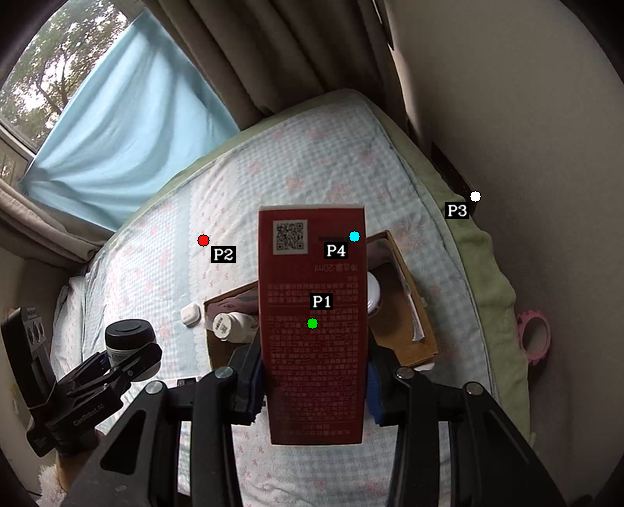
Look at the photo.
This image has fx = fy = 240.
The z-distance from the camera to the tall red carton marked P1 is 0.083 m.
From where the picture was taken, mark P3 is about 0.515 m away.
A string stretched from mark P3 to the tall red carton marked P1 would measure 0.649 m.
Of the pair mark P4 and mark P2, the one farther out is mark P2.
